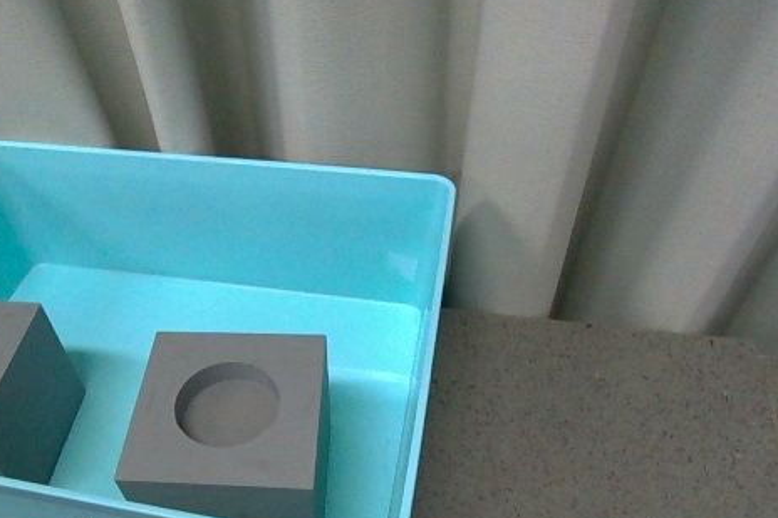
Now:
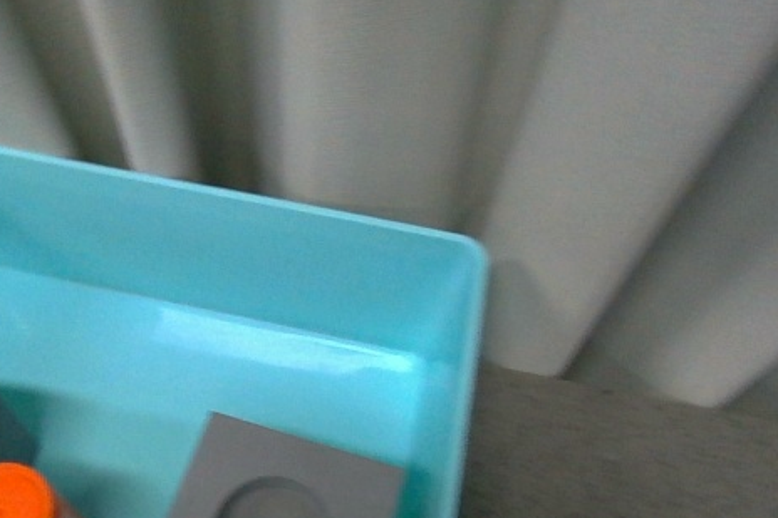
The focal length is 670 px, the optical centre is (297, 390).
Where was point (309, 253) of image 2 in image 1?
[309, 210]
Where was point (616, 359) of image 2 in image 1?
[598, 305]
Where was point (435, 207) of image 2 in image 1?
[413, 166]
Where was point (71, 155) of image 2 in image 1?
[110, 146]
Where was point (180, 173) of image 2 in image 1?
[197, 152]
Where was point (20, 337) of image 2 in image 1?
[70, 314]
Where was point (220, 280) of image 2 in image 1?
[238, 250]
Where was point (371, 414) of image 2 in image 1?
[374, 353]
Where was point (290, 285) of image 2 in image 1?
[297, 247]
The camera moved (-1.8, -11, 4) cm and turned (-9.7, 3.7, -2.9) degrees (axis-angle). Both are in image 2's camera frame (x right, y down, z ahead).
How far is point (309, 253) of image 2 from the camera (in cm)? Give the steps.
In image 1: (309, 210)
Lens distortion: small
With the camera's turn undone = (309, 210) rotated by (9.7, -3.7, 2.9) degrees = (278, 81)
Disparity in y = 81 − 253 = -172 px
Pixels from centre = 81 − 390 = -309 px
Depth = (focal length × move down − pixels from centre × move ahead) ÷ disparity = (670 × (-11) − (-309) × 4) ÷ (-172) = (-7370 − (-1236)) ÷ (-172) = -6134 ÷ (-172) = 35.7 cm
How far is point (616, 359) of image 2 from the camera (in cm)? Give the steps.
In image 1: (598, 305)
Lens distortion: small
With the camera's turn undone = (598, 305) rotated by (9.7, -3.7, 2.9) degrees = (563, 205)
Disparity in y = 205 − 359 = -154 px
Pixels from centre = 205 − 390 = -185 px
Depth = (focal length × move down − pixels from centre × move ahead) ÷ disparity = (670 × (-11) − (-185) × 4) ÷ (-154) = (-7370 − (-740)) ÷ (-154) = -6630 ÷ (-154) = 43.1 cm
